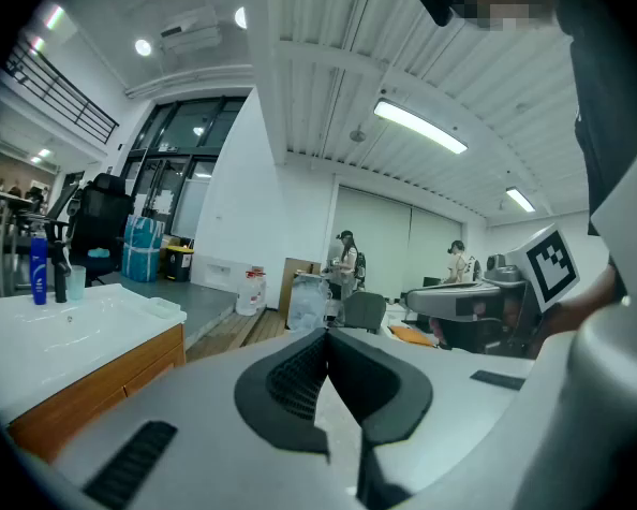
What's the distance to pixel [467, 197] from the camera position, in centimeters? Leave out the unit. 268.9
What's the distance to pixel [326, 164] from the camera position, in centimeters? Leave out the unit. 273.6
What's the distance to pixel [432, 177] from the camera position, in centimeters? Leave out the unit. 247.1
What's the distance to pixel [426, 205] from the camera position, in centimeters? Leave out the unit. 301.1
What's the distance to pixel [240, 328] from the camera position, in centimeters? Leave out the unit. 151.3
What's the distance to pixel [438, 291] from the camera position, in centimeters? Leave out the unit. 15.5
